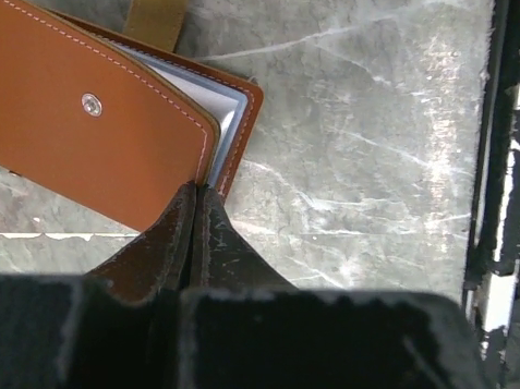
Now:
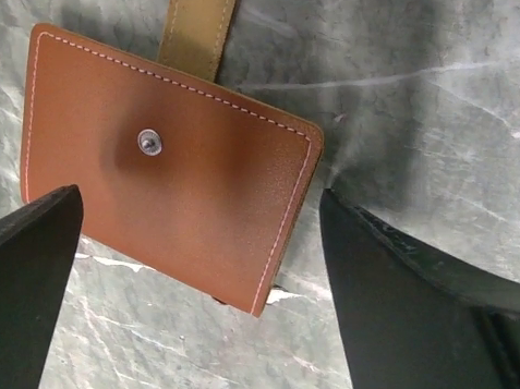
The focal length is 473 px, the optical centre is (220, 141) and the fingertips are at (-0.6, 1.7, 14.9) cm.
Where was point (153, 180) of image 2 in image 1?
[99, 140]
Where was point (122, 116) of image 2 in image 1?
[67, 81]
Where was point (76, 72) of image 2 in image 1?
[27, 39]
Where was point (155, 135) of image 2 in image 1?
[95, 98]
